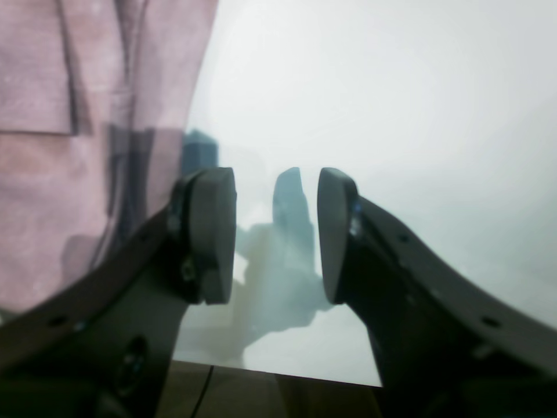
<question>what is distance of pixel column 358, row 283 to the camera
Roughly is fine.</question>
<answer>It's about 3 inches away.</answer>
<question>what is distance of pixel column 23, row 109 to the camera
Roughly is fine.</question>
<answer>It's about 4 inches away.</answer>
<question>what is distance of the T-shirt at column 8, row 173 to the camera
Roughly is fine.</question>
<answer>It's about 4 inches away.</answer>
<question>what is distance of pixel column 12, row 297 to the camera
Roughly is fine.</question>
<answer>It's about 5 inches away.</answer>
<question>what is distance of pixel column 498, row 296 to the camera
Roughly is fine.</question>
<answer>It's about 8 inches away.</answer>
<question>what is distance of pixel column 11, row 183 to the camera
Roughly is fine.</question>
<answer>It's about 4 inches away.</answer>
